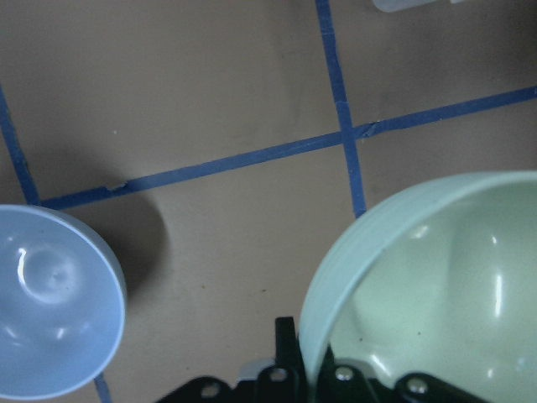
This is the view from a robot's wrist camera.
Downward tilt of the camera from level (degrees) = 77 deg
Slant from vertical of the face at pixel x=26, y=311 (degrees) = 75 deg
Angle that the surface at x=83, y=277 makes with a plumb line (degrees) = 70 deg
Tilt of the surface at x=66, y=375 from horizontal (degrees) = 66 deg
